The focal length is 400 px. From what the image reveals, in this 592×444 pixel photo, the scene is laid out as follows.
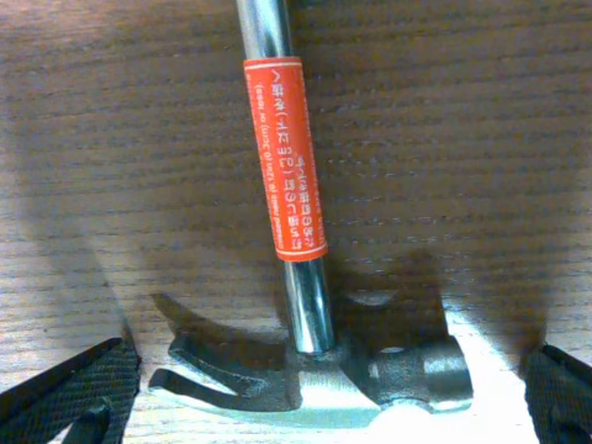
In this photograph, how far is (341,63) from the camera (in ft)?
0.257

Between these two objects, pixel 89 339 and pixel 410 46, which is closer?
pixel 410 46

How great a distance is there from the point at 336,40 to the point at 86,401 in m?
0.085

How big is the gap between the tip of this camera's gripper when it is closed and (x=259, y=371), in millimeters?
17

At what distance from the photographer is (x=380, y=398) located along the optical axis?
0.083m

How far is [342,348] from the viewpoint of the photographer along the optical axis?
0.276 ft

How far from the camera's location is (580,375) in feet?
0.235

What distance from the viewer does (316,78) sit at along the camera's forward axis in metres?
0.079

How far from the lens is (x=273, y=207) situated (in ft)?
0.245

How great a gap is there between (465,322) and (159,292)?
0.073m

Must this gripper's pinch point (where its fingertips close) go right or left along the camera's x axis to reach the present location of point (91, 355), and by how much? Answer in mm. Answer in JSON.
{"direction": "left", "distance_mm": 50}

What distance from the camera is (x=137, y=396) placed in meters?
0.107

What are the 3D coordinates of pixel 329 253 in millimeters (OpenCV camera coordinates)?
(8, 7, 90)

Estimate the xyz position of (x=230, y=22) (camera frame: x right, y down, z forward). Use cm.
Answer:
(-1.3, -3.8, 7.9)

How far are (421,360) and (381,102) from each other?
0.055 m

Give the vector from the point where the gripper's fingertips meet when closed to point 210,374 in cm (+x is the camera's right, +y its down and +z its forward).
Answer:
(-2.8, 0.2, 0.1)

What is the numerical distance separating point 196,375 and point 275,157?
0.059 meters

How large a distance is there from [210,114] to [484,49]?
0.184 feet

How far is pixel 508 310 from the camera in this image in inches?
3.55

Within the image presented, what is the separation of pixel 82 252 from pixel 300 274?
0.054 metres

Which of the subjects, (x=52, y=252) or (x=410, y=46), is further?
(x=52, y=252)

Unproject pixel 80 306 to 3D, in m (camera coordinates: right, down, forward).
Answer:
(-0.052, 0.020, 0.101)

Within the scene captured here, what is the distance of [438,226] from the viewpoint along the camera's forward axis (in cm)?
8.6

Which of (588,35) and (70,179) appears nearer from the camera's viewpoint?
(588,35)
